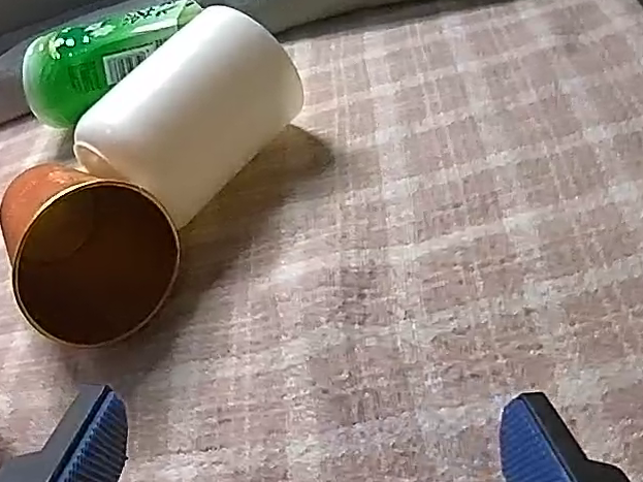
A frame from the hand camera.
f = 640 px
Scanning this image left to right, as in English, would you reach the white cup before or after the centre?
[1] before [2] after
1

Sweeping sideways from the photo's centre, which direction gets you to the white cup before you hit the edge, right or left?
[1] right [2] left
2

